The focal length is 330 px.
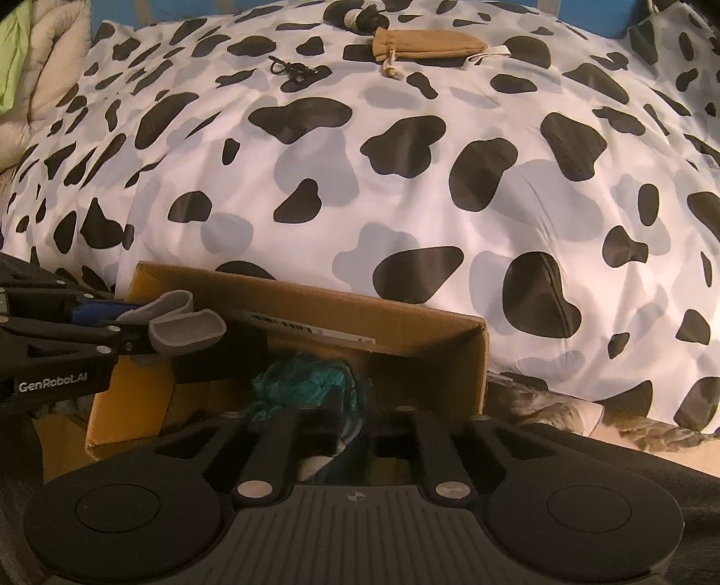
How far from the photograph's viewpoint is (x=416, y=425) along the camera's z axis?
8.7 centimetres

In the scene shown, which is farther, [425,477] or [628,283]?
[628,283]

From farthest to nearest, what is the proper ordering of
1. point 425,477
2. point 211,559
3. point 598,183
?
point 598,183, point 425,477, point 211,559

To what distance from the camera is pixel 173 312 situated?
180mm

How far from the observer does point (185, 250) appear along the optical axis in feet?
0.889

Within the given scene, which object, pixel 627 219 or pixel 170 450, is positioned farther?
pixel 627 219

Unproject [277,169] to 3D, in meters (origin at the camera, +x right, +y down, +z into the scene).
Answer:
(-0.065, -0.119, 0.259)

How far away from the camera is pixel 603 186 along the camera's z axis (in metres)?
0.213

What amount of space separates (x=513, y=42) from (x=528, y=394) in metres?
0.467

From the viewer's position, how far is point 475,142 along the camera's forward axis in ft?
0.782

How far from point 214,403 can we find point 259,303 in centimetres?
15.4

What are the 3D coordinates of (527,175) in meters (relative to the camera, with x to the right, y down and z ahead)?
(0.135, -0.108, 0.225)

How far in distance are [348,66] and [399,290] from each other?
0.279 metres

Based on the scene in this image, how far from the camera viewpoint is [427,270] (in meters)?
0.237

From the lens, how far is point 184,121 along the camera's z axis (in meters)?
0.305

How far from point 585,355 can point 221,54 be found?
0.581 m

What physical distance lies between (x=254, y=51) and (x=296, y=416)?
491 mm

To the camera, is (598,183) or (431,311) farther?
(598,183)

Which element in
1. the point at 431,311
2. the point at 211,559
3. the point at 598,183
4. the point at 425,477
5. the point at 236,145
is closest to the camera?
the point at 211,559

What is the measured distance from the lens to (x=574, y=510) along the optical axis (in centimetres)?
4.4

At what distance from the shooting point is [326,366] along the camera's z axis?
0.265m

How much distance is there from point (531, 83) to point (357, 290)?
0.958 ft

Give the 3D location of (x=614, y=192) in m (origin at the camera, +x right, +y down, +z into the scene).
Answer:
(0.220, -0.103, 0.211)
